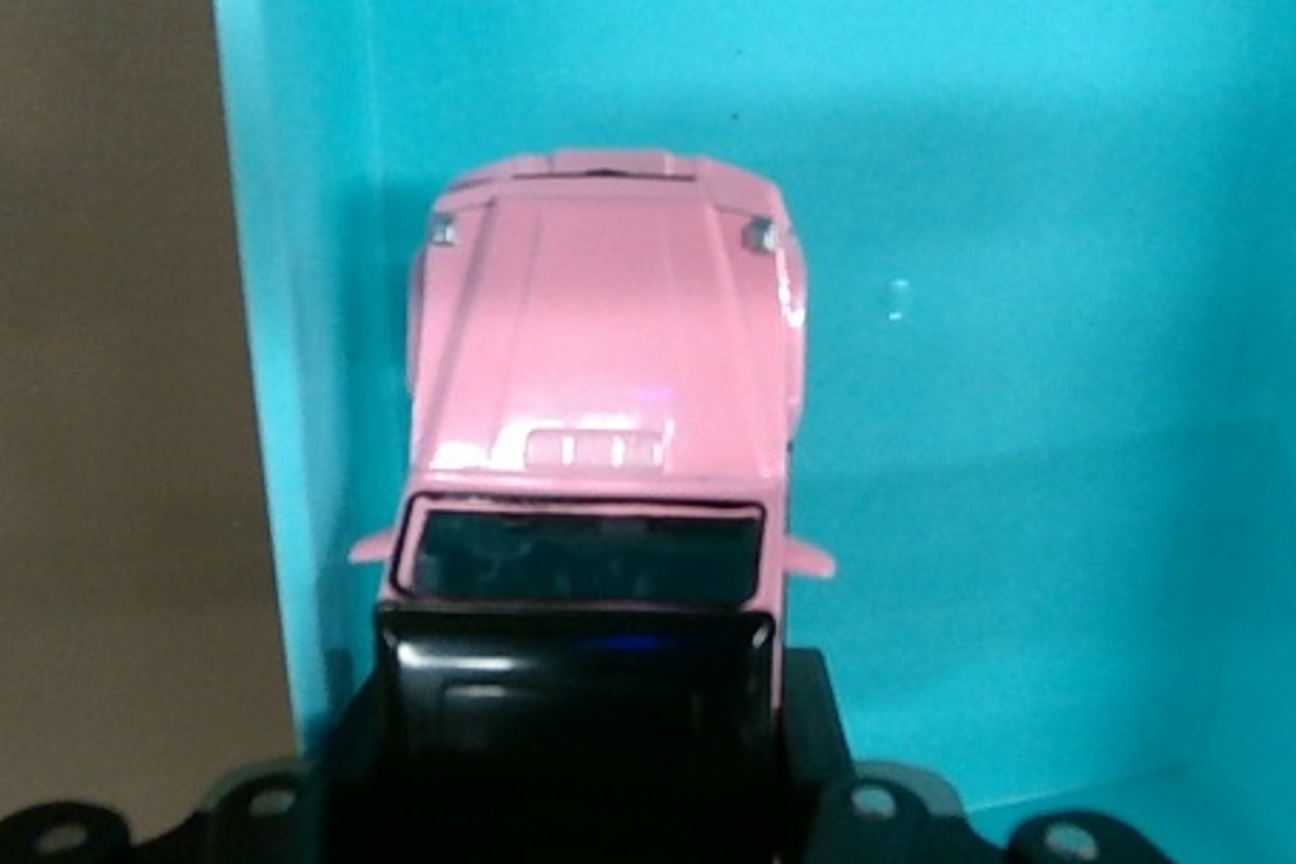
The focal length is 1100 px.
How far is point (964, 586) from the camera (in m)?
0.264
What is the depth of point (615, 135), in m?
0.214
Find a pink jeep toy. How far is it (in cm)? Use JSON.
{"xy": [595, 552], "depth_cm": 12.6}
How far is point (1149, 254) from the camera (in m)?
0.250
